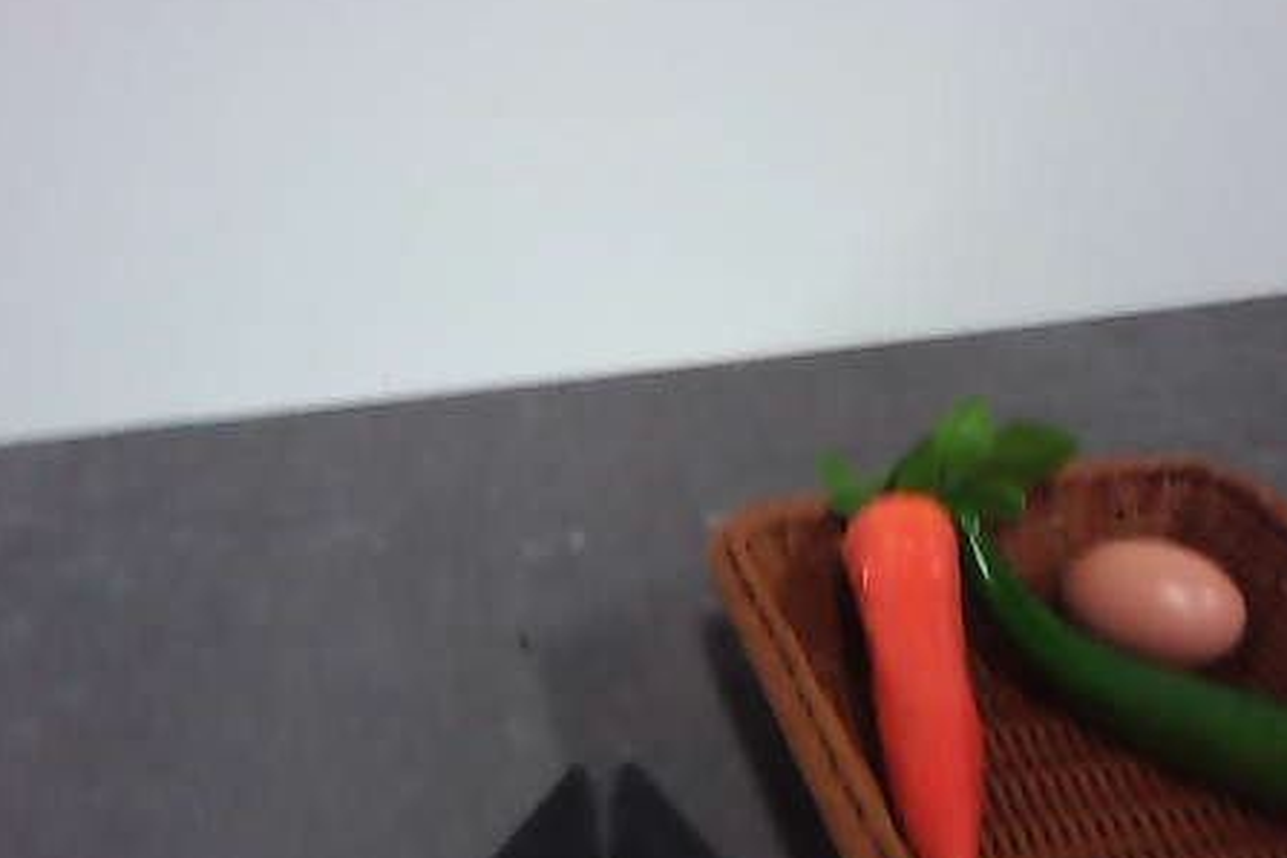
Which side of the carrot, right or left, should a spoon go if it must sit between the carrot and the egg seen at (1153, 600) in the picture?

Right.

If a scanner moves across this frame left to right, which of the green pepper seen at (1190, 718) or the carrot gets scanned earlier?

The carrot.

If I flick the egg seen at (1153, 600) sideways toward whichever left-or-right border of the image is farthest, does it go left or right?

Left.

